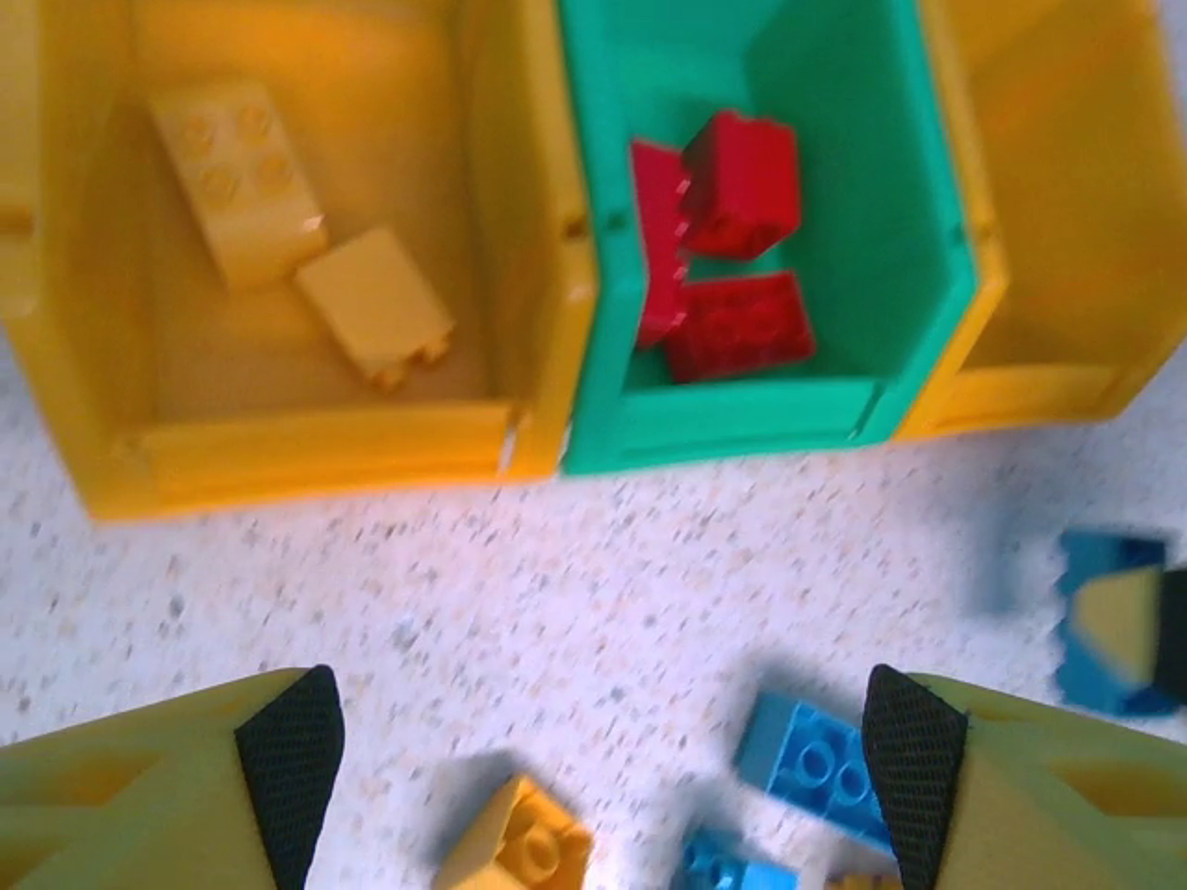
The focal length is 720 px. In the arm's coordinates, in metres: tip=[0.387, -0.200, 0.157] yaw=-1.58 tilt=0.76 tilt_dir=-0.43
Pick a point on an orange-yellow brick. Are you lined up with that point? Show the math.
Orange-yellow brick: pixel (518, 844)
Spot straight below the gripper: (439, 640)
Offset right in the image ≈ 0.023 m
Offset up in the image ≈ -0.055 m
Image right, in the arm's axes = (cos(yaw), sin(yaw)) = (cos(-1.58), sin(-1.58)) = (-0.009, -1.000)
Image up, in the arm's axes = (-sin(yaw), cos(yaw)) = (1.000, -0.009)
Move = offset right × image right + offset up × image up = 0.023 × (-0.009, -1.000) + (-0.055) × (1.000, -0.009) = (-0.055, -0.023) m
Goal = tip + move = (0.387, -0.200) + (-0.055, -0.023) = (0.332, -0.223) m
Distance to move = √((-0.055)² + (-0.023)²) = 0.060 m
Lined up (within 0.02 m)? 0.060 ≥ 0.02, so no
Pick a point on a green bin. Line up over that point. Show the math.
Green bin: pixel (874, 279)
Spot straight below the gripper: (439, 640)
Offset right in the image ≈ 0.130 m
Offset up in the image ≈ 0.118 m
Image right, in the arm's axes = (cos(yaw), sin(yaw)) = (cos(-1.58), sin(-1.58)) = (-0.009, -1.000)
Image up, in the arm's axes = (-sin(yaw), cos(yaw)) = (1.000, -0.009)
Move = offset right × image right + offset up × image up = 0.130 × (-0.009, -1.000) + 0.118 × (1.000, -0.009) = (0.117, -0.131) m
Goal = tip + move = (0.387, -0.200) + (0.117, -0.131) = (0.504, -0.331) m
Distance to move = √(0.117² + (-0.131)²) = 0.176 m
Lined up to begin with (within 0.02 m)? 0.176 ≥ 0.02, so no
